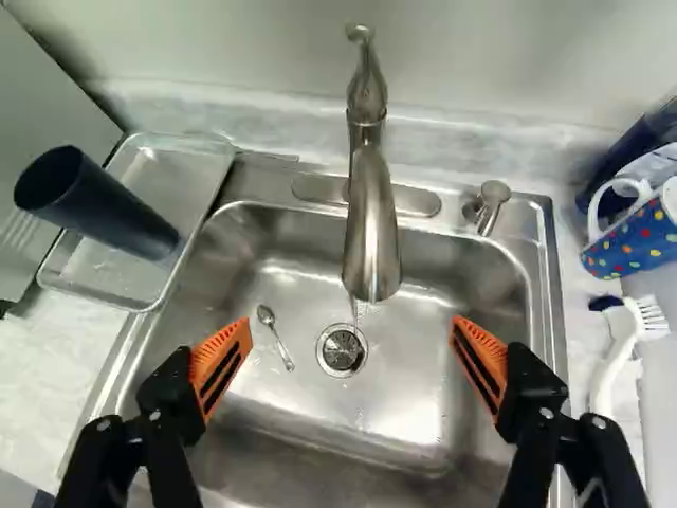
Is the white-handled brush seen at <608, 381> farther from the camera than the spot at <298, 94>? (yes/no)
no
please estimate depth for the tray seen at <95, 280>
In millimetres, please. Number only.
406
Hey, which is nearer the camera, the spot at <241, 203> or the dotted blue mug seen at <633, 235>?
dotted blue mug seen at <633, 235>
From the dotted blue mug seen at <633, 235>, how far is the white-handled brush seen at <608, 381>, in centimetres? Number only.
18.4
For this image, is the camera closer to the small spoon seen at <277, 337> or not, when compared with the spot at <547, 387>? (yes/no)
no
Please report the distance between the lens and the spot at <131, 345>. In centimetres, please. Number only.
38.0
